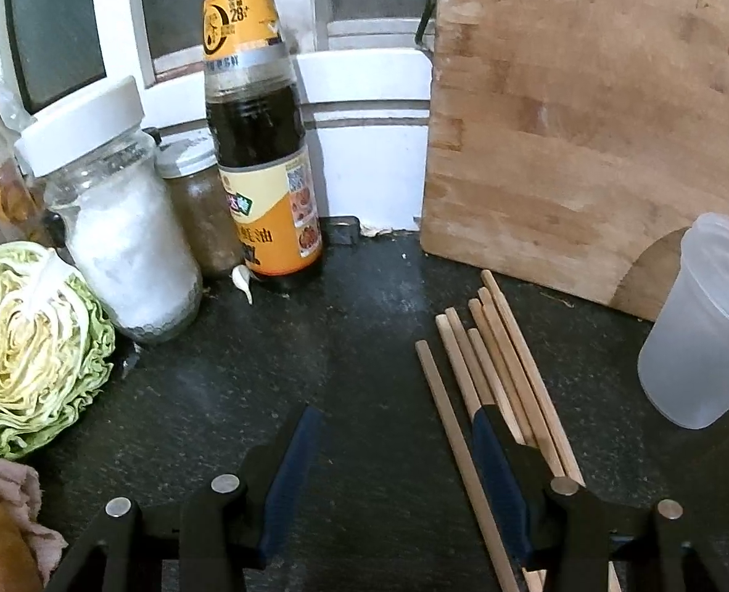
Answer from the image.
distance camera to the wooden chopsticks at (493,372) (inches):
7.9
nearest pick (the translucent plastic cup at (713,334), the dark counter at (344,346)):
translucent plastic cup
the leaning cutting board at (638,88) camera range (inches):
6.0
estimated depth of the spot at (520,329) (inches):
9.1
